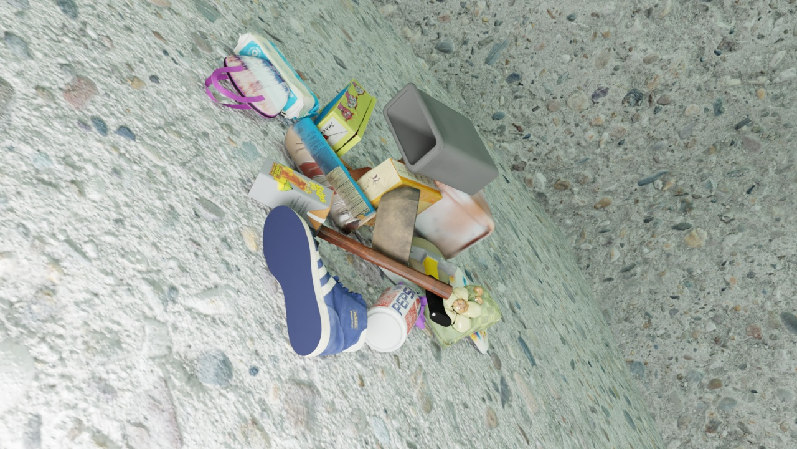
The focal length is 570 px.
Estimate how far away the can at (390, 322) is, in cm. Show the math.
Edge pixels: (408, 287), (372, 350)
Actual size across the view ~ 12.3 cm
Apparent size = sqrt((408 - 372)**2 + (350 - 287)**2) = 73 px
Depth = focal length * actual size / apparent size = 570 * 12.3 / 73 = 96.0 cm
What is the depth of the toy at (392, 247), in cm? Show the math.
Edge pixels: (403, 225), (404, 264)
Actual size across the view ~ 8.3 cm
Apparent size = sqrt((404 - 403)**2 + (264 - 225)**2) = 39 px
Depth = focal length * actual size / apparent size = 570 * 8.3 / 39 = 121.3 cm
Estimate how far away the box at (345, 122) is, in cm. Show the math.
Edge pixels: (328, 143), (375, 97)
Actual size across the view ~ 14.0 cm
Apparent size = sqrt((375 - 328)**2 + (143 - 97)**2) = 66 px
Depth = focal length * actual size / apparent size = 570 * 14.0 / 66 = 120.9 cm
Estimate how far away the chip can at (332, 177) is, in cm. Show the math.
Edge pixels: (294, 124), (362, 225)
Actual size across the view ~ 23.2 cm
Apparent size = sqrt((362 - 294)**2 + (225 - 124)**2) = 122 px
Depth = focal length * actual size / apparent size = 570 * 23.2 / 122 = 108.4 cm
